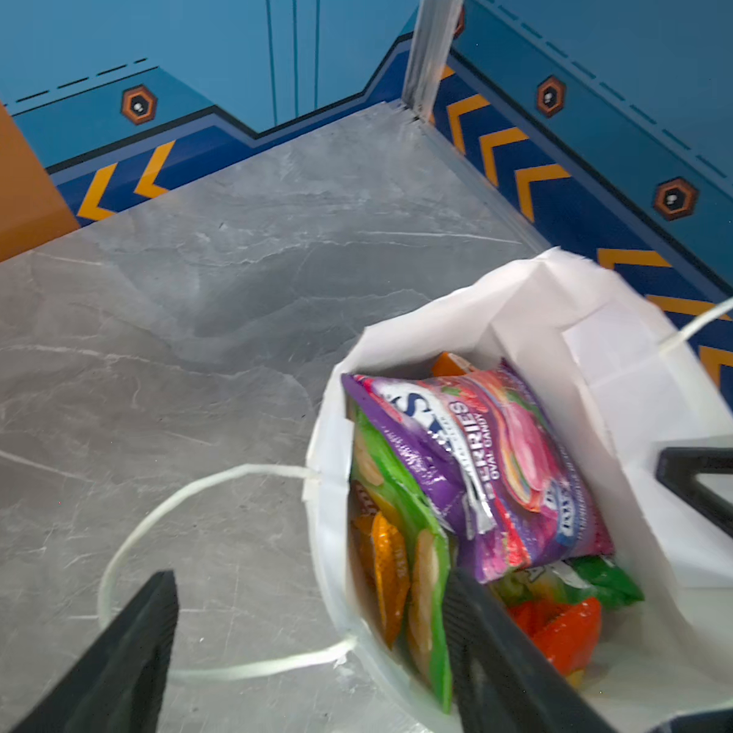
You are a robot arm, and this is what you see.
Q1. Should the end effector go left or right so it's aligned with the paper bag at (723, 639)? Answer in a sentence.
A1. Horizontally, the paper bag is offset from the gripper to the right.

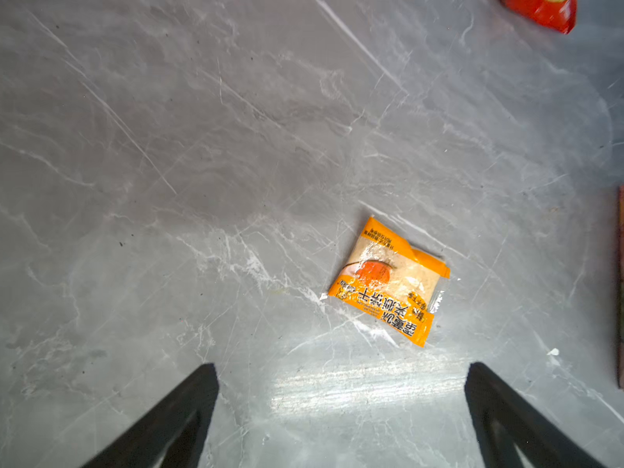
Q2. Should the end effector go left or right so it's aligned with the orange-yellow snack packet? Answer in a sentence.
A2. Horizontally, the orange-yellow snack packet is offset from the gripper to the right.

